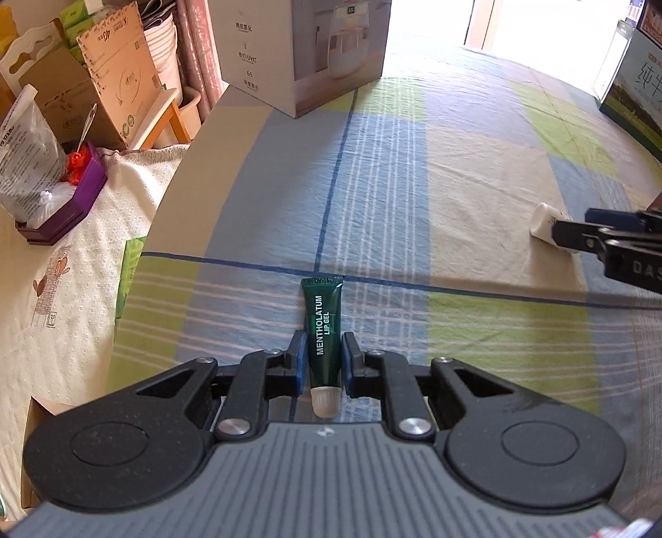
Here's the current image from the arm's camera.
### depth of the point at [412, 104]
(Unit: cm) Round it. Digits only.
28

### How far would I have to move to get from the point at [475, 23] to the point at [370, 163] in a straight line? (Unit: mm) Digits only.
1471

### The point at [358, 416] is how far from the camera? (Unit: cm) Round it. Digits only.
14

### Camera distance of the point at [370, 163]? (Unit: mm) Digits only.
231

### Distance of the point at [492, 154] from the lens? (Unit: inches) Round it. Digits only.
10

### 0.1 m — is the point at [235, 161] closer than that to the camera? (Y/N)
N

